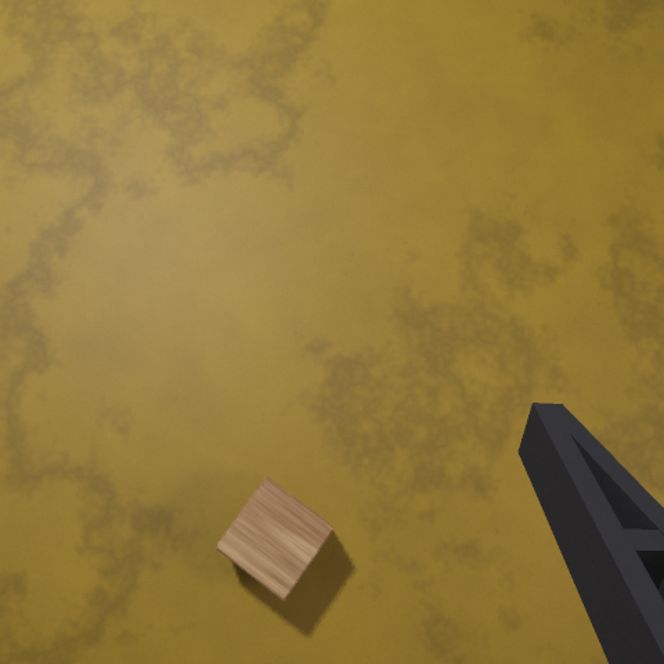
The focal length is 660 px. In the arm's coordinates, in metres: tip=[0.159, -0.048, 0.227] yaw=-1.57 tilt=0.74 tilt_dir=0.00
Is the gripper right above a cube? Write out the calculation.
Cube: at (274, 537)
Going straight down, the gripper lands at: (251, 439)
Error right in the image ≈ 0.013 m
Error up in the image ≈ -0.043 m
Image right, in the arm's axes = (cos(yaw), sin(yaw)) = (cos(-1.57), sin(-1.57)) = (0.001, -1.000)
Image up, in the arm's axes = (-sin(yaw), cos(yaw)) = (1.000, 0.001)
Move = error right × image right + error up × image up = 0.013 × (0.001, -1.000) + (-0.043) × (1.000, 0.001) = (-0.043, -0.013) m
New position = tip + move = (0.159, -0.048) + (-0.043, -0.013) = (0.116, -0.061) m
Length of the move = √((-0.043)² + (-0.013)²) = 0.045 m
Lined up (within 0.02 m)? 0.045 ≥ 0.02, so no
